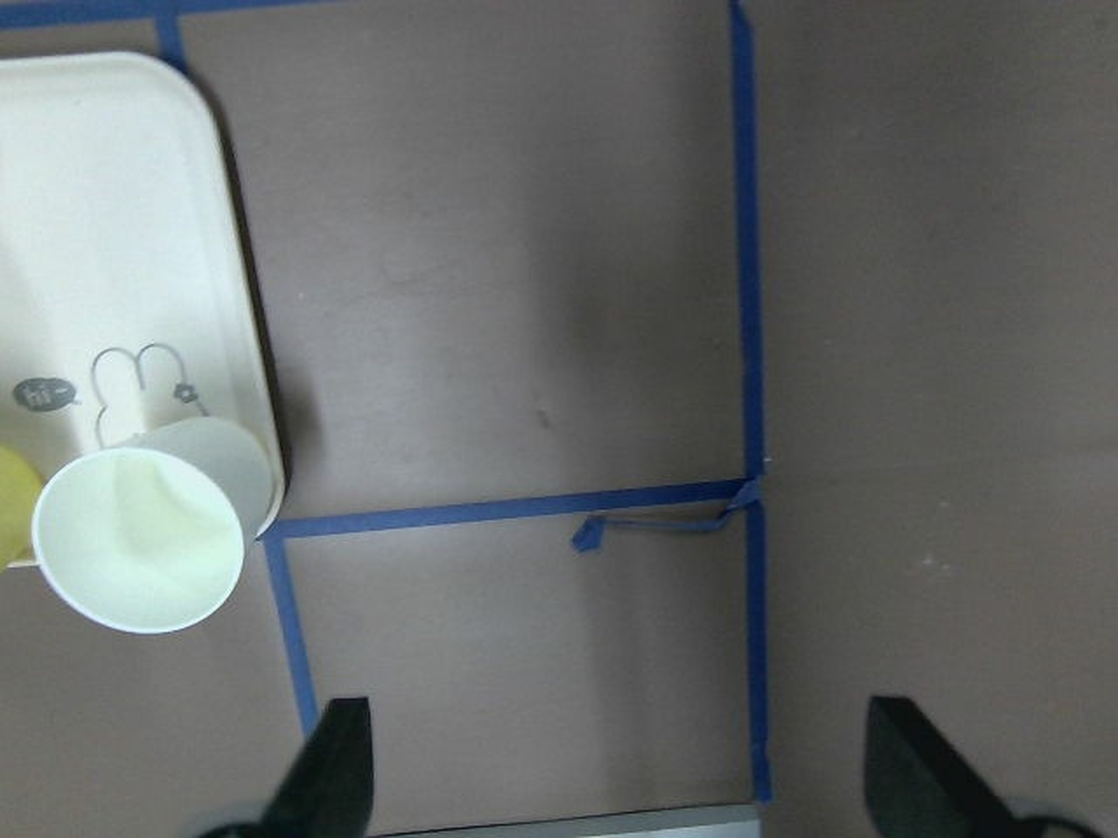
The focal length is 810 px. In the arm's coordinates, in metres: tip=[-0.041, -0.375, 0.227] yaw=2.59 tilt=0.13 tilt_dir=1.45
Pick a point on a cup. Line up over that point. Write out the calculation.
Cup: at (145, 524)
Spot straight below the gripper: (564, 427)
Error right in the image ≈ -0.191 m
Error up in the image ≈ -0.033 m
Image right, in the arm's axes = (cos(yaw), sin(yaw)) = (cos(2.59), sin(2.59)) = (-0.852, 0.524)
Image up, in the arm's axes = (-sin(yaw), cos(yaw)) = (-0.524, -0.852)
Move = error right · image right + error up · image up = -0.191 · (-0.852, 0.524) + (-0.033) · (-0.524, -0.852) = (0.180, -0.072) m
New position = tip + move = (-0.041, -0.375) + (0.180, -0.072) = (0.139, -0.447) m
Length of the move = √(0.180² + (-0.072)²) = 0.194 m
Lined up to begin with (within 0.02 m)? 0.194 ≥ 0.02, so no
